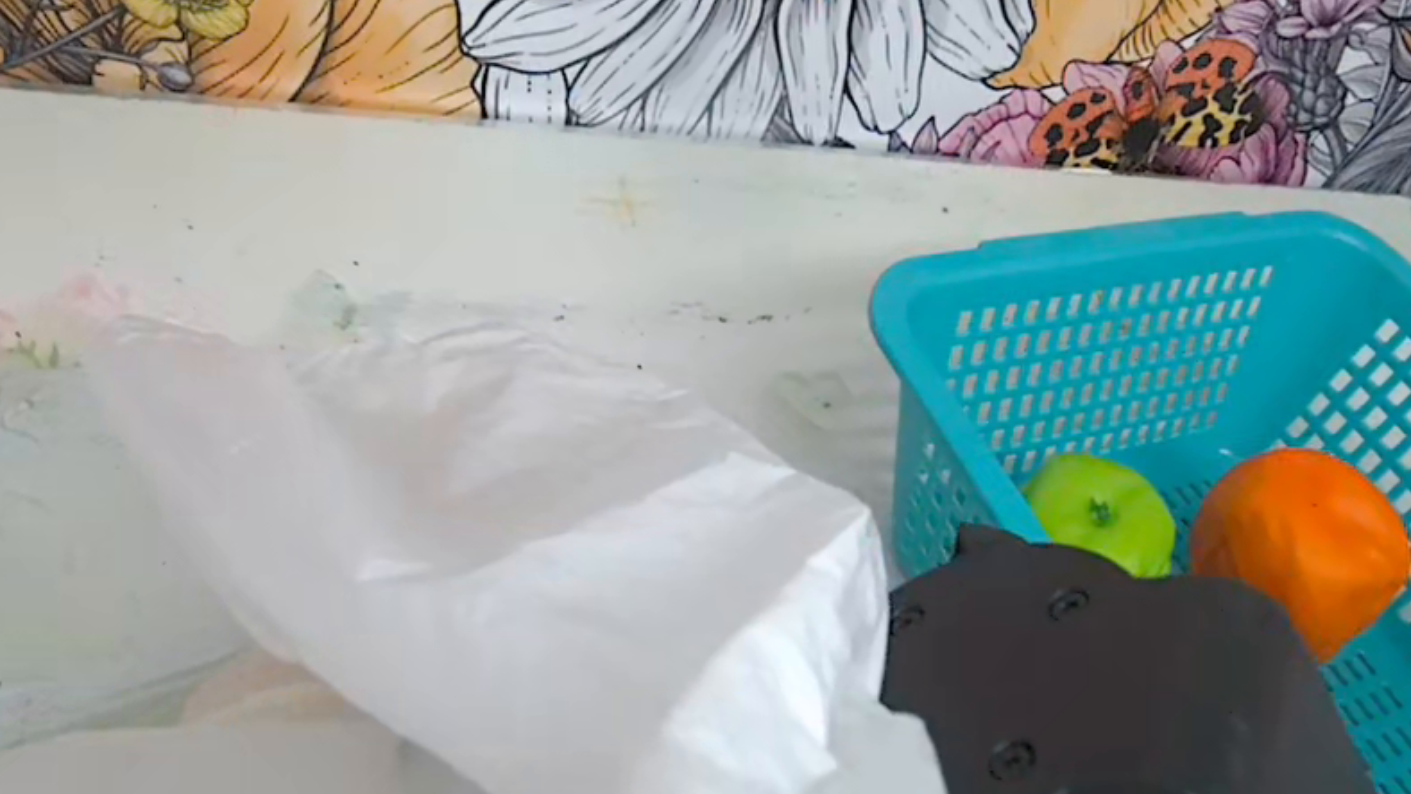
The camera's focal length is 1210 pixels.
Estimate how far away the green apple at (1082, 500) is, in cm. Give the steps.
Real span: about 5.4 cm
Opposite edges: (1030, 478), (1177, 541)
Apparent span = sqrt((1177 - 1030)^2 + (541 - 478)^2) = 160 px
Depth = focal length * real span / apparent span = 1210 * 5.4 / 160 = 40.8 cm
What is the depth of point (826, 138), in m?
0.692
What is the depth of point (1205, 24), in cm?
69.1
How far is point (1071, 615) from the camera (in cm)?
15.8
